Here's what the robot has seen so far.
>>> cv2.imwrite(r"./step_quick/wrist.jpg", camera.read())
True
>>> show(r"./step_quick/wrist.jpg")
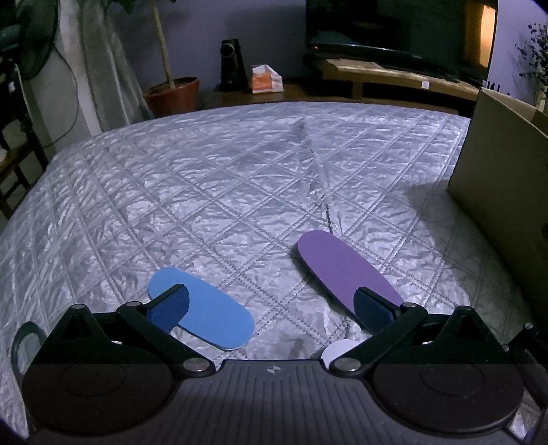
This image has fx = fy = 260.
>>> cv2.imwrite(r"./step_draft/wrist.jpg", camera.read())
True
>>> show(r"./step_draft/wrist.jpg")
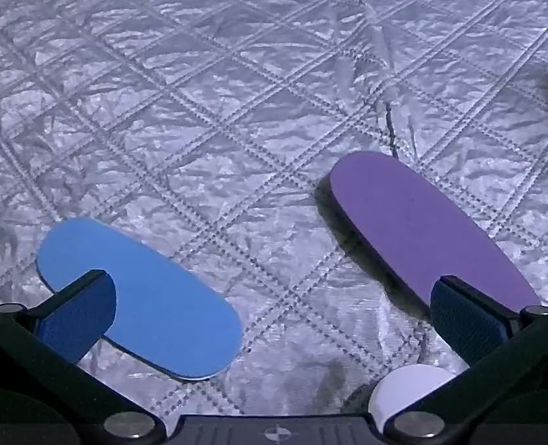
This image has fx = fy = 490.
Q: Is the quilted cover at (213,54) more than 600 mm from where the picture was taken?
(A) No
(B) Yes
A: A
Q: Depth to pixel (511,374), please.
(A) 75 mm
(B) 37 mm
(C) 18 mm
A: A
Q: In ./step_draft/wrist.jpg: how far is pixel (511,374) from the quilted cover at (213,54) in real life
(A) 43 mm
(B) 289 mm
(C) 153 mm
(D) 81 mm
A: B
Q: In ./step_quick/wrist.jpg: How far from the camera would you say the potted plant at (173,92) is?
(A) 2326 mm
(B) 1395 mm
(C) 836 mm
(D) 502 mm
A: C
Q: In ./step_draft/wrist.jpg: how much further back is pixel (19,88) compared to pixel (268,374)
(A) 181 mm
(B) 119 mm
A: B
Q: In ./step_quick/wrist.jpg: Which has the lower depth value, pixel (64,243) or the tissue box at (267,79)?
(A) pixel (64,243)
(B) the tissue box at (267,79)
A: A
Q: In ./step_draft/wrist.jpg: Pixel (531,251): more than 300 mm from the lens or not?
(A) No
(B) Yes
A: A
